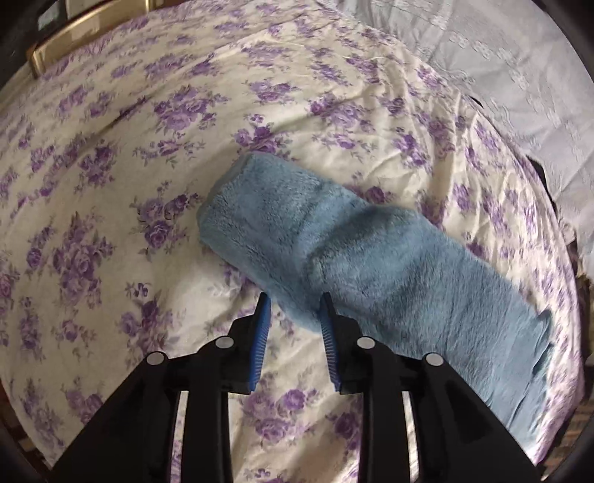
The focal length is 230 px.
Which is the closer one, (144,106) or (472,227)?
(144,106)

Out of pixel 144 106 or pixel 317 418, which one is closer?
pixel 317 418

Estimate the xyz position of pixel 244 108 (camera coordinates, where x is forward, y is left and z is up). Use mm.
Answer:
(188, 48, 130)

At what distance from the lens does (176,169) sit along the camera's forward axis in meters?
0.157

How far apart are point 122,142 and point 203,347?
200 mm

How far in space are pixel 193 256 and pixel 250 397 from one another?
101mm

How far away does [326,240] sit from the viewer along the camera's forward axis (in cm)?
14.5

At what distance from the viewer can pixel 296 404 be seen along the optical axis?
124mm

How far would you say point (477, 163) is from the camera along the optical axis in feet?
0.784

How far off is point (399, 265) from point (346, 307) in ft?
0.163

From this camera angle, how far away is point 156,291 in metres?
0.129

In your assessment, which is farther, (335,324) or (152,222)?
(152,222)

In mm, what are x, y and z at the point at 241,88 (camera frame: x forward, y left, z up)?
(197, 56, 165)

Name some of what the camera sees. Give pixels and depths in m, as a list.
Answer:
- floral bedsheet (111, 185): 0.141 m

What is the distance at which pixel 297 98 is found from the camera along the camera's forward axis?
20.7 cm

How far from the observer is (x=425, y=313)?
0.142 m

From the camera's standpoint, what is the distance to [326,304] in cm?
10.5

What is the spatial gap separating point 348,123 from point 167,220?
191 mm
